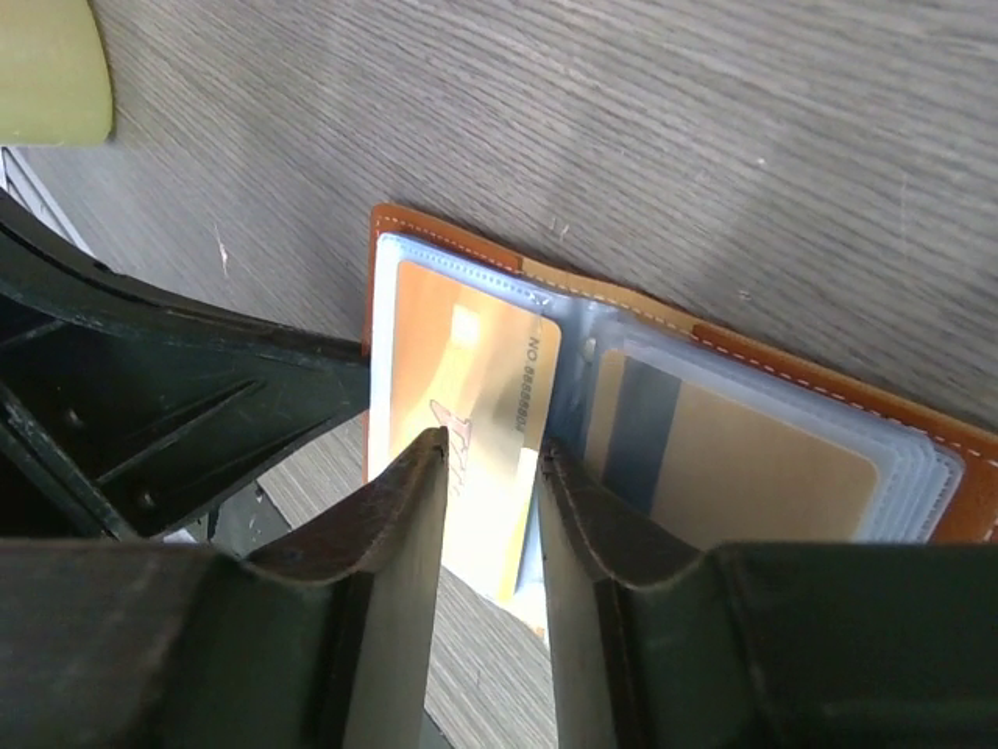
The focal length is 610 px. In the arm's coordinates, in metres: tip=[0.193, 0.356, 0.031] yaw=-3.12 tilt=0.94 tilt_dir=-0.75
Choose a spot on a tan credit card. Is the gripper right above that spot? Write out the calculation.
Tan credit card: at (719, 472)
Going straight down, the gripper lands at: (501, 443)
Offset right in the picture ≈ 0.054 m
Offset up in the picture ≈ 0.009 m, ignoring height (the point only appears below the landing spot because of the viewpoint)
Picture right, in the arm's axes = (cos(yaw), sin(yaw)) = (cos(-3.12), sin(-3.12)) = (-1.000, -0.022)
Picture up, in the arm's axes = (-sin(yaw), cos(yaw)) = (0.022, -1.000)
Move = offset right * picture right + offset up * picture up = 0.054 * (-1.000, -0.022) + 0.009 * (0.022, -1.000) = (-0.054, -0.010) m
Goal = tip + move = (0.193, 0.356) + (-0.054, -0.010) = (0.139, 0.346) m
Distance to move = sqrt((-0.054)^2 + (-0.010)^2) = 0.055 m
Lined up (within 0.02 m)? 0.055 >= 0.02, so no
